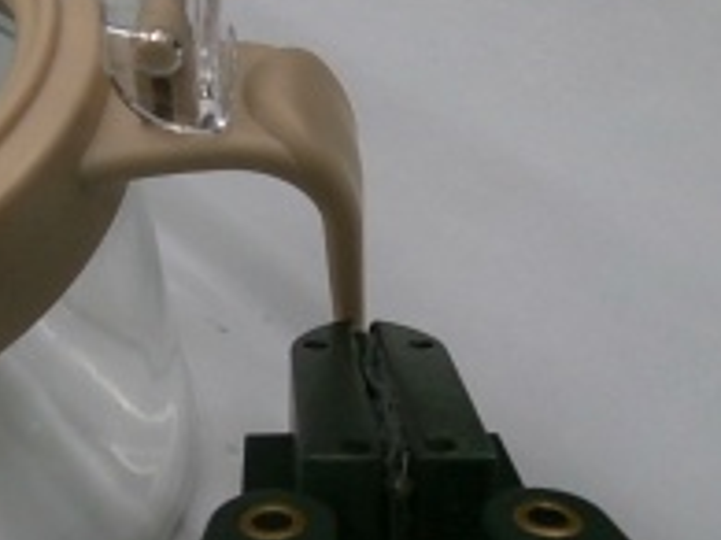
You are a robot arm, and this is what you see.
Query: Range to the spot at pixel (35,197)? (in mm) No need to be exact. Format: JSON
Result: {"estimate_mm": 76}
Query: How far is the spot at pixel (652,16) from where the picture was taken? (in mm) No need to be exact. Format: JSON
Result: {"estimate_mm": 252}
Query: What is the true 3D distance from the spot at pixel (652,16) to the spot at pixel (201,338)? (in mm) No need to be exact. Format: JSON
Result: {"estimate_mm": 170}
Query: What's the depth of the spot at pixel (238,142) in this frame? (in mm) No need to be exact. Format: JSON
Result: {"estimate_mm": 69}
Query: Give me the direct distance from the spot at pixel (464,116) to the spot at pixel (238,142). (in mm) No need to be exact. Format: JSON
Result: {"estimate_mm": 158}
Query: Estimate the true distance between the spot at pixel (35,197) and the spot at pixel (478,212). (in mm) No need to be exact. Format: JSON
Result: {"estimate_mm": 136}
